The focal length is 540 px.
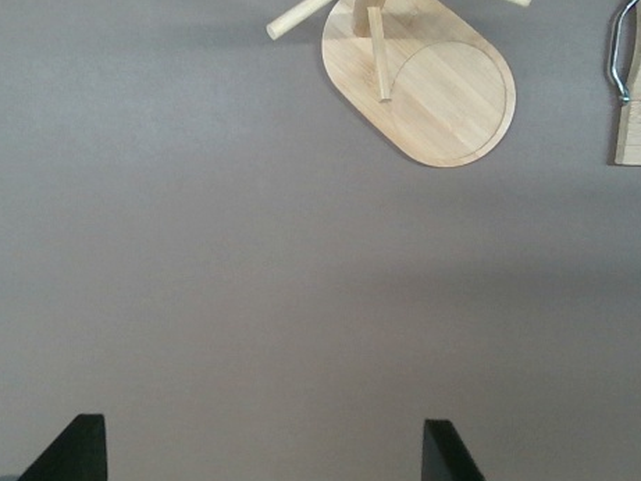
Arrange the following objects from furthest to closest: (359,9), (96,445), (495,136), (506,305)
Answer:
(506,305)
(495,136)
(359,9)
(96,445)

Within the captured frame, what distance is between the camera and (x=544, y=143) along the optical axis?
58.2 centimetres

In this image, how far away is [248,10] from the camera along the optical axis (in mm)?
556

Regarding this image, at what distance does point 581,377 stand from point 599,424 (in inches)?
2.58

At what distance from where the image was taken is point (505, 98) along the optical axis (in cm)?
56.5

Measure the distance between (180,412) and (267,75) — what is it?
15.89 inches

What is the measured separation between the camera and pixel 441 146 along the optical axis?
0.58m

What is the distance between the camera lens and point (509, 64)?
22.33 inches

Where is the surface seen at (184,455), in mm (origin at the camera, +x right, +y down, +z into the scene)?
(-168, 264, 651)

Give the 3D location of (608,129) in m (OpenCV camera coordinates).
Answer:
(0.303, -0.117, 0.579)

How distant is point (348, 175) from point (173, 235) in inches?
8.12

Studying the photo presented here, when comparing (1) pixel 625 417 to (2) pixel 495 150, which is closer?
(2) pixel 495 150

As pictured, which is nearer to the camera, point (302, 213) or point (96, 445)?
point (96, 445)

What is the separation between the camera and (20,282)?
2.001 feet

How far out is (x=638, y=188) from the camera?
0.59m

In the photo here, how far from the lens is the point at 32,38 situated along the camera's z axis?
56.0 centimetres

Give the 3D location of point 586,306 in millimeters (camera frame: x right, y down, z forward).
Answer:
(298, 74, 615)

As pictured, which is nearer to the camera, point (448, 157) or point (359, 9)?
point (359, 9)

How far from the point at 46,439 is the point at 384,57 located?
59.4 centimetres

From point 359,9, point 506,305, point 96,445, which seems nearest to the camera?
point 96,445

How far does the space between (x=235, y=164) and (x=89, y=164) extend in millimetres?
162

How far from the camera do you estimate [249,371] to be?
630 millimetres

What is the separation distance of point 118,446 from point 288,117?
447 mm
